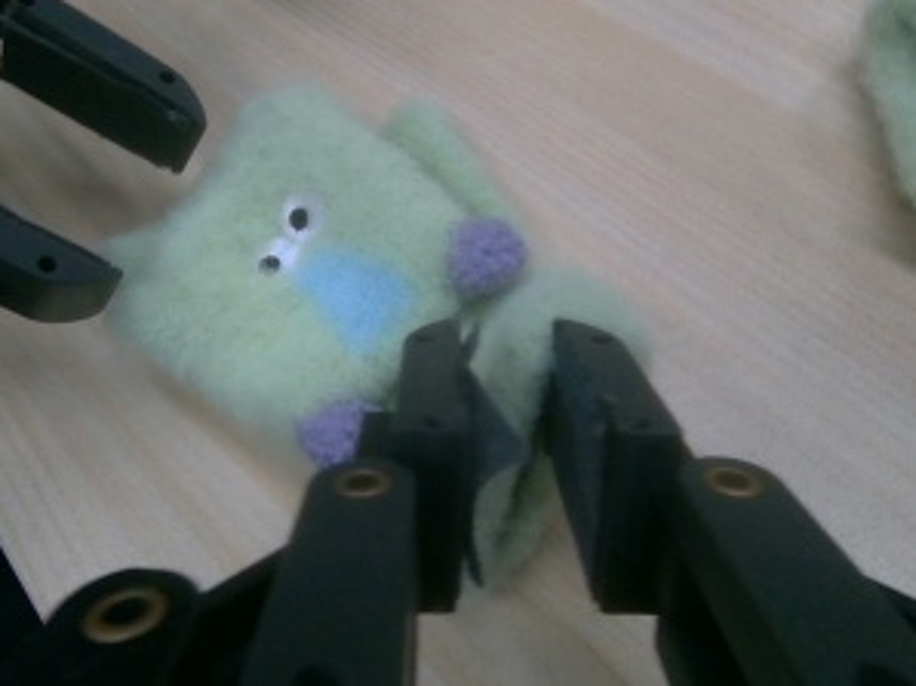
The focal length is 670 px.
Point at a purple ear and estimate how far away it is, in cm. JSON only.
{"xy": [487, 247], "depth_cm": 10.3}
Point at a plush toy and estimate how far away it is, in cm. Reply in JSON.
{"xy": [339, 241], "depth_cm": 11.7}
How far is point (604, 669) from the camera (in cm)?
11.3
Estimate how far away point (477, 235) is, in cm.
10.5
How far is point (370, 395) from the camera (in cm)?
10.0
